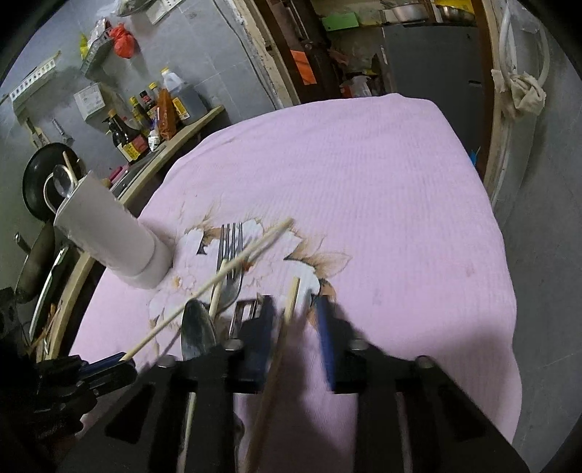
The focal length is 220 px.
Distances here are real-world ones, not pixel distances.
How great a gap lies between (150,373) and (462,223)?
19.5 centimetres

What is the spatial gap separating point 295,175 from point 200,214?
0.12m

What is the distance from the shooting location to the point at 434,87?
62.2cm

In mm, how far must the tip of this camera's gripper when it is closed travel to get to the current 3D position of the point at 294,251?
47

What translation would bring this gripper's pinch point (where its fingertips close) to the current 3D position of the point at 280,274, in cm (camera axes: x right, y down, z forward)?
(-0.9, -1.6, 2.6)

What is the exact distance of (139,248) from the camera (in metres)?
0.18

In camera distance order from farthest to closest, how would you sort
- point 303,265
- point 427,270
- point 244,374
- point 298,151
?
point 298,151 > point 303,265 > point 427,270 > point 244,374

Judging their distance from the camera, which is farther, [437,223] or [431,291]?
[437,223]

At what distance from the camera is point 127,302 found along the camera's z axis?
0.20m

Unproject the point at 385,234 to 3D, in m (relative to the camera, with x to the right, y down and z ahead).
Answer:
(0.064, -0.008, 0.145)

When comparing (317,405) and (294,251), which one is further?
(294,251)

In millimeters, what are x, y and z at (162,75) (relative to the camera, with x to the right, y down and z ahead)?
(-459, -602, 512)

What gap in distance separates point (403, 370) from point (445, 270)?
0.263 ft

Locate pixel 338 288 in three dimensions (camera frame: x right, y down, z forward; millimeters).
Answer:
(29, 26, 134)

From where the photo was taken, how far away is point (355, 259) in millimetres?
143

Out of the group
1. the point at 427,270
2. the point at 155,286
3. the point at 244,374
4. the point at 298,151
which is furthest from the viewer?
the point at 298,151

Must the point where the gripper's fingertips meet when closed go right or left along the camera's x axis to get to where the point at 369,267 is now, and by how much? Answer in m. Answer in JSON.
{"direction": "right", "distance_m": 0.047}

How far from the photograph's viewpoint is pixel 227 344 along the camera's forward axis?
81 mm

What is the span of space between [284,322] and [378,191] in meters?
0.12

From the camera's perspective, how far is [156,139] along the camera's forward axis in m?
0.67

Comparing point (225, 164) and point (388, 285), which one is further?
point (225, 164)

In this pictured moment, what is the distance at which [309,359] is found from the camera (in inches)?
4.38

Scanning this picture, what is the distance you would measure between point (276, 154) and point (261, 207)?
0.301 feet

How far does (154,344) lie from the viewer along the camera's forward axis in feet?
0.49

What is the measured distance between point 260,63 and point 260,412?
0.78 metres

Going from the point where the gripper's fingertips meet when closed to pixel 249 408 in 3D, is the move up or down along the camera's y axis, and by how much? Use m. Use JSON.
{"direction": "down", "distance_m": 0.053}

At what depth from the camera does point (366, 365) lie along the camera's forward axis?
66 millimetres
